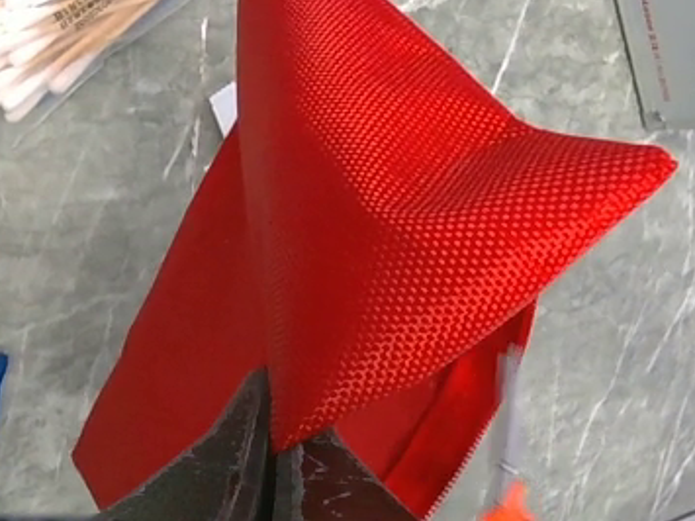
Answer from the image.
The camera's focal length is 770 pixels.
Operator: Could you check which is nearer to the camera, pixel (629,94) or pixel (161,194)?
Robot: Pixel (161,194).
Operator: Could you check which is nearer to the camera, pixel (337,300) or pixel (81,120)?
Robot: Pixel (337,300).
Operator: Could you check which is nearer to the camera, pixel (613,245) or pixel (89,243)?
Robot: Pixel (89,243).
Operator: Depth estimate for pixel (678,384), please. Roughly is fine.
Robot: Approximately 63 cm.
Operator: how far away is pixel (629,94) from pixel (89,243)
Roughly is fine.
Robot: Approximately 38 cm.
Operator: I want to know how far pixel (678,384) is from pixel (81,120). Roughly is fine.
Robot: Approximately 53 cm.
